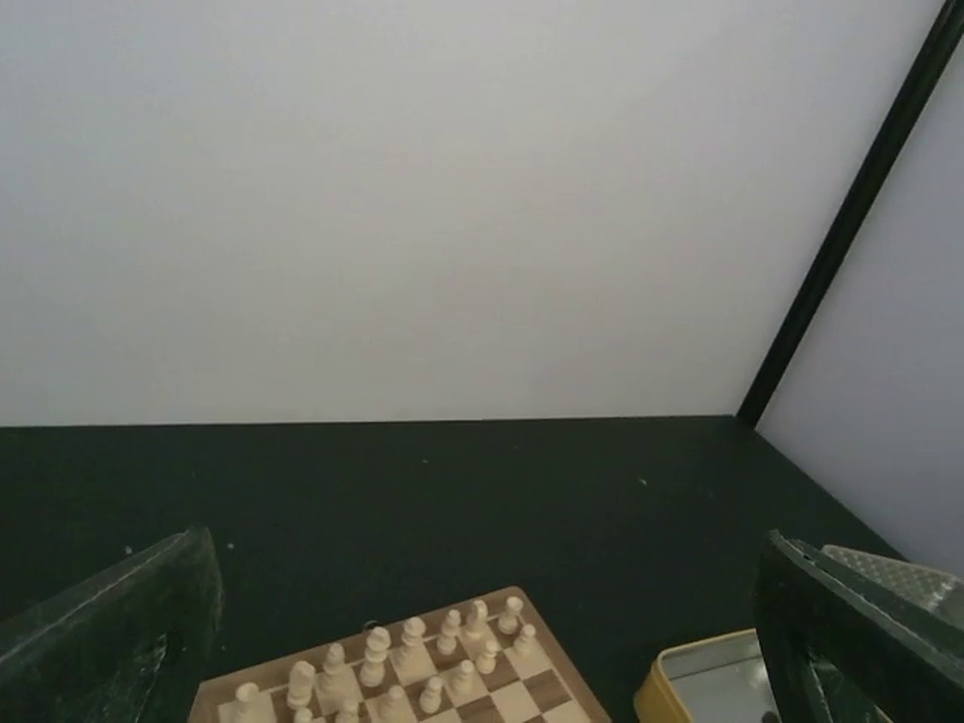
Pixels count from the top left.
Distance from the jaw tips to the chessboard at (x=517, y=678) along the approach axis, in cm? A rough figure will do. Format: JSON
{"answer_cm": 25}

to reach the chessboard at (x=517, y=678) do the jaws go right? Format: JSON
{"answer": true}

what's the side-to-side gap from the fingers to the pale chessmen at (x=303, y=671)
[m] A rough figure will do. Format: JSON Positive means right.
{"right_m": -0.13}

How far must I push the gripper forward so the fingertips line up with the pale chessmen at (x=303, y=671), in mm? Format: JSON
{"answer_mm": 201}

